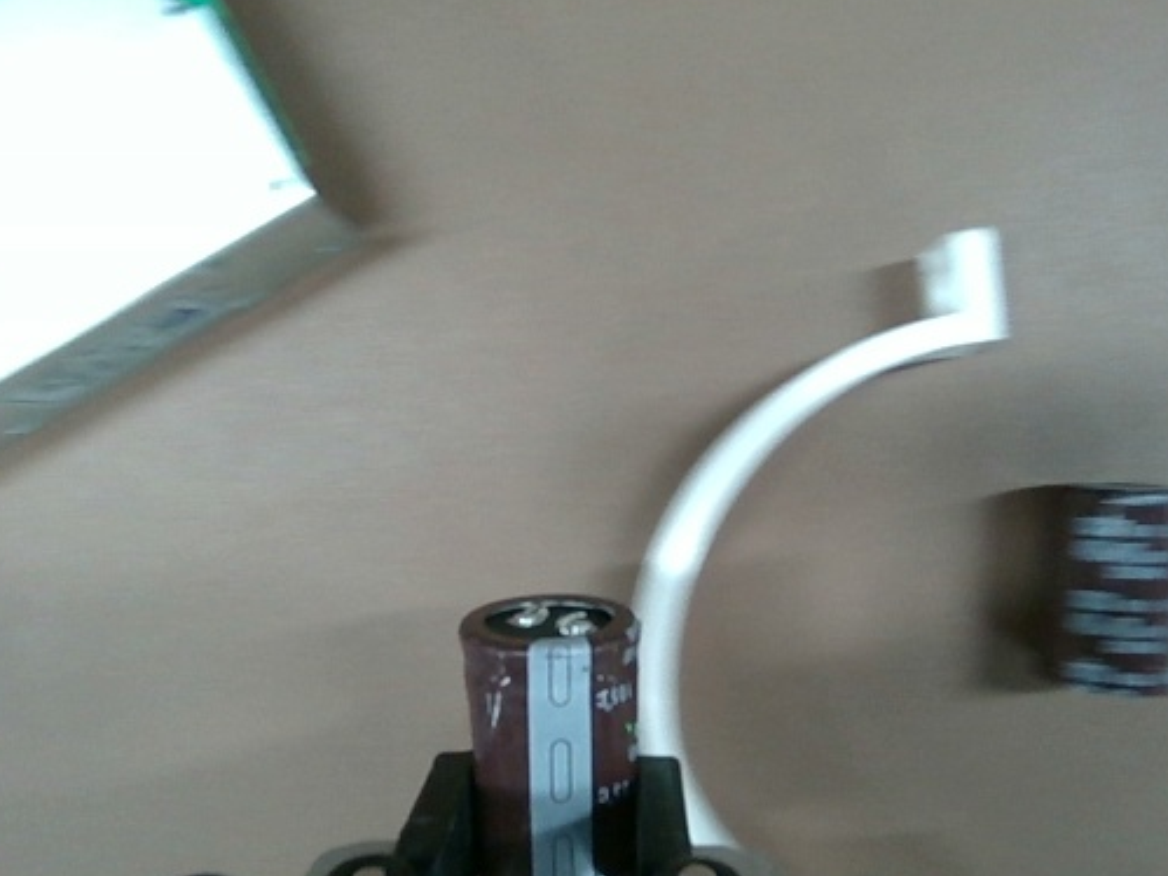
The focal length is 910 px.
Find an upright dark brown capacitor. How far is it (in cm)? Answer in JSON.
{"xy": [551, 734], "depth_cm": 14.1}
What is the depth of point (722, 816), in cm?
23.0
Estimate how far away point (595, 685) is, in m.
0.140
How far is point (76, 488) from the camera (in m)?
0.225
